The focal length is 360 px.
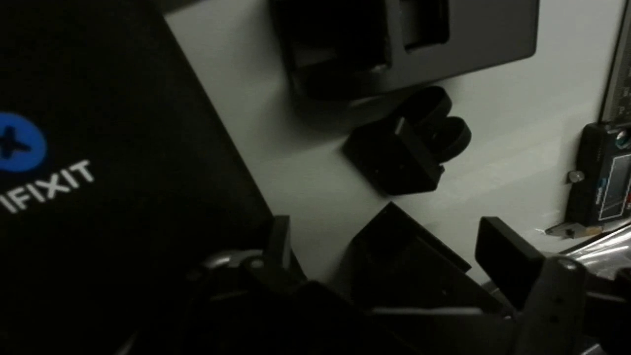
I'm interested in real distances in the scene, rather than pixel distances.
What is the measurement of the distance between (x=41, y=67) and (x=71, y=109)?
1.5 cm

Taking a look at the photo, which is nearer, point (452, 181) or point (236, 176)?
point (236, 176)

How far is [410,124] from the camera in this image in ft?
0.511

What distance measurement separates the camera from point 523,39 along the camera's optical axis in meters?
0.120

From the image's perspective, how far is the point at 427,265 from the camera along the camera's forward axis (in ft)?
0.585

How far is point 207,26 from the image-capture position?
0.145 meters

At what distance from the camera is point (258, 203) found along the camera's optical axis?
0.168m

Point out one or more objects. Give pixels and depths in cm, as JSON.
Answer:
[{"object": "open drawer", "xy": [315, 207], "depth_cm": 19.2}, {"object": "caliper", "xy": [611, 187], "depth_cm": 19.8}, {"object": "flat black box", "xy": [123, 173], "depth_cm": 13.6}]

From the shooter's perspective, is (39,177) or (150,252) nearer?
(39,177)

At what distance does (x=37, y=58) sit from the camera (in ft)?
0.372

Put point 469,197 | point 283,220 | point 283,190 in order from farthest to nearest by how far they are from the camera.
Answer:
point 469,197 → point 283,190 → point 283,220

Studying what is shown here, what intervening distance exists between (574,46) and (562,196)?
87 millimetres

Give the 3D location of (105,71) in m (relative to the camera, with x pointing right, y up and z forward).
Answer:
(-0.071, 0.036, 0.121)

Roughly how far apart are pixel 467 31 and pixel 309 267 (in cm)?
14.5

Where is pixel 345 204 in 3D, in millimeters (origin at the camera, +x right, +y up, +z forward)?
(15, -13, 194)

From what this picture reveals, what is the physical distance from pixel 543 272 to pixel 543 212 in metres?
0.125

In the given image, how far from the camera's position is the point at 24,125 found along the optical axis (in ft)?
0.396

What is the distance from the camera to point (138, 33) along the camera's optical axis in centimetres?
12.3
